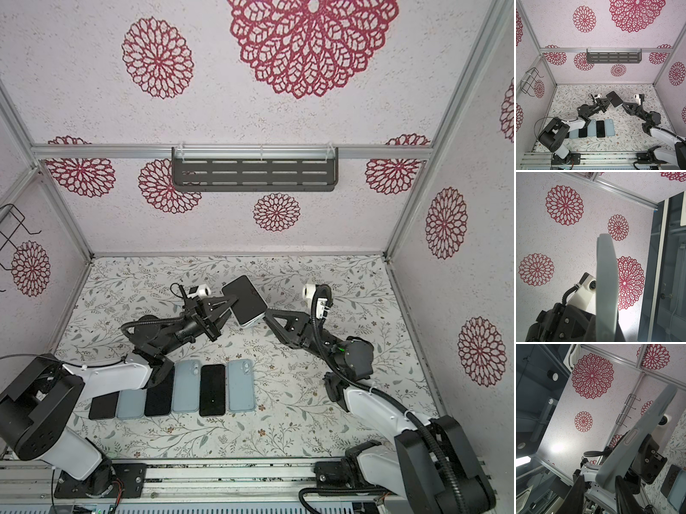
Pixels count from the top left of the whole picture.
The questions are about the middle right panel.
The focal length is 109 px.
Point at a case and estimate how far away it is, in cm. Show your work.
Pixel: (606, 280)
Edge pixels: (596, 295), (618, 295)
Apparent size = 618 − 596 = 22 px
True size ≈ 1.3 cm
Distance = focal length × true size / apparent size = 109 × 1.3 / 22 = 6.4 cm
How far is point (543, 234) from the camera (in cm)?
60.6
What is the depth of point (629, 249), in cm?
82.0
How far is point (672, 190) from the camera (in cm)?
67.6
